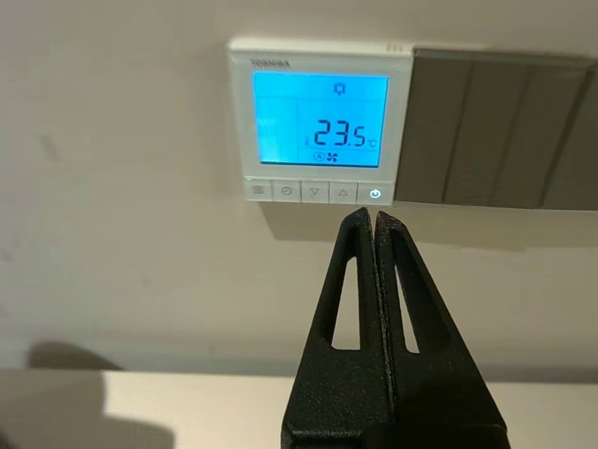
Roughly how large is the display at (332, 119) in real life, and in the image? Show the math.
Real size ≈ 6.5 cm
Edge pixels: (255, 116), (383, 122)
Apparent size = √((383 - 255)² + (122 - 116)²) = 128 px
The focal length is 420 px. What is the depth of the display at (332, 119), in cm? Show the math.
Distance = focal length · real size / apparent size = 420 · 6.5 / 128 = 21.3 cm
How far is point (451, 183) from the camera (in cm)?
23.9
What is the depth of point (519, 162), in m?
0.23
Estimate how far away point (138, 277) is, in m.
0.32
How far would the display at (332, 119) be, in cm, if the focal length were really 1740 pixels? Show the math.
Distance = focal length · real size / apparent size = 1740 · 6.5 / 128 = 88.4 cm
